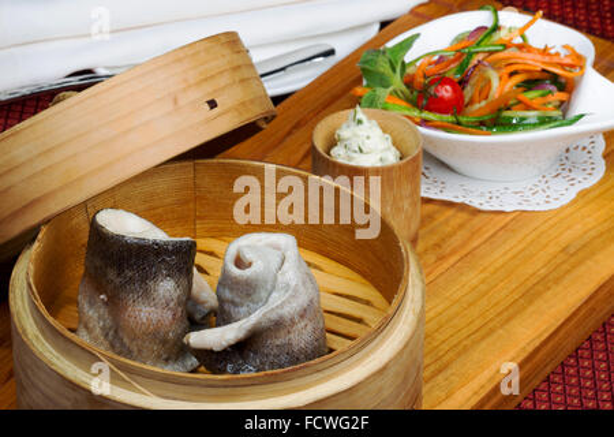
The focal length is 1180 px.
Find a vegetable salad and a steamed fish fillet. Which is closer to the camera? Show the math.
Vegetable salad: pixel (475, 82), depth: about 75.8 cm
Steamed fish fillet: pixel (141, 291), depth: about 52.7 cm
Comparison: 52.7 < 75.8
Closer to the camera: steamed fish fillet
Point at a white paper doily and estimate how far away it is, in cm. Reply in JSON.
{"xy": [521, 191], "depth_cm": 72.6}
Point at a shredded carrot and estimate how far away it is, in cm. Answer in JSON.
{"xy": [535, 58], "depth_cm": 76.7}
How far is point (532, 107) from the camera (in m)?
0.747
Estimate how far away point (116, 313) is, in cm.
53.3
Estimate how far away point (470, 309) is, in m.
0.630
